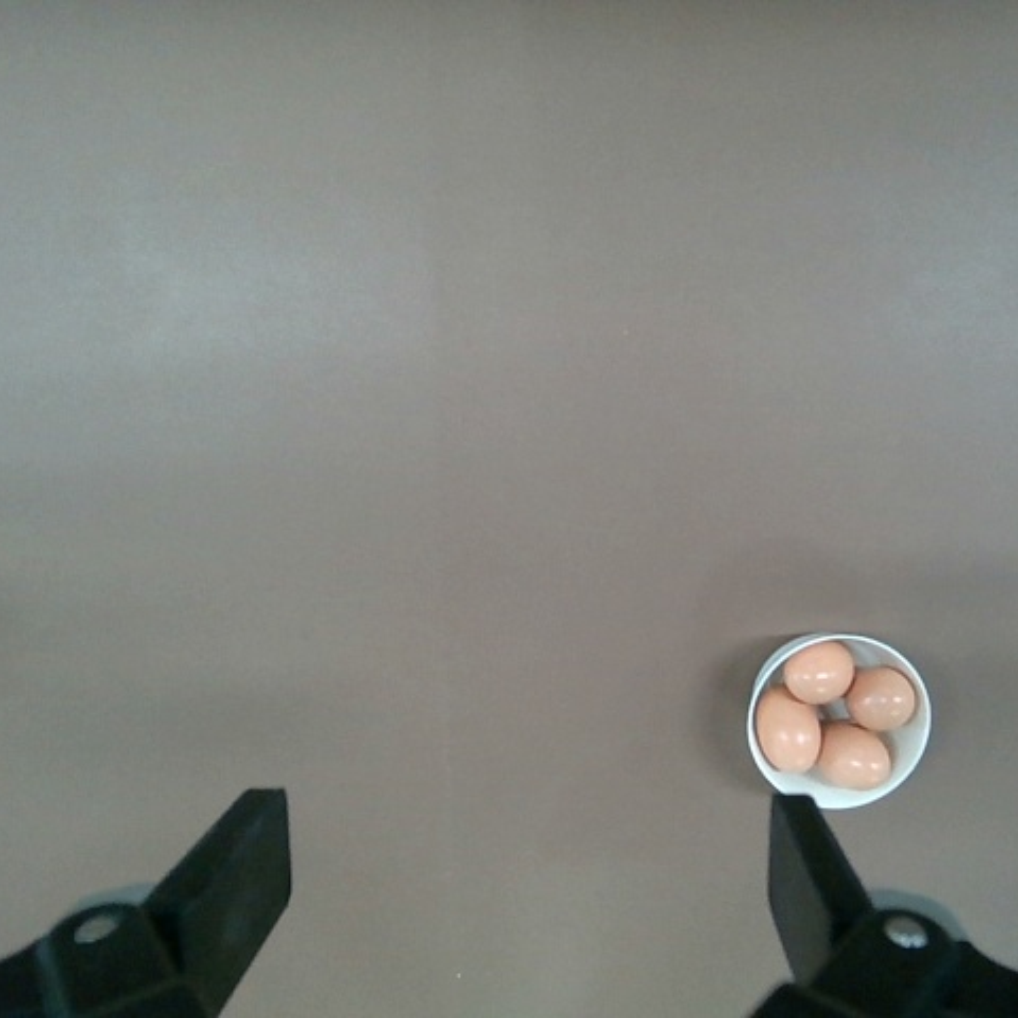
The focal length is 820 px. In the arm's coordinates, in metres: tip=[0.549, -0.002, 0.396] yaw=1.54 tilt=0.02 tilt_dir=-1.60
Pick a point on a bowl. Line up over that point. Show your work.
Bowl: at (908, 741)
Where the gripper would land: (579, 532)
Gap right in the image ~ 0.215 m
Gap up in the image ~ -0.136 m
Image right, in the arm's axes = (cos(yaw), sin(yaw)) = (cos(1.54), sin(1.54)) = (0.031, 1.000)
Image up, in the arm's axes = (-sin(yaw), cos(yaw)) = (-1.000, 0.031)
Move = gap right * image right + gap up * image up = 0.215 * (0.031, 1.000) + (-0.136) * (-1.000, 0.031) = (0.143, 0.211) m
Goal = tip + move = (0.549, -0.002) + (0.143, 0.211) = (0.692, 0.209) m
Length of the move = sqrt(0.143**2 + 0.211**2) = 0.255 m
Lined up before the move (within 0.02 m)? 0.255 >= 0.02, so no
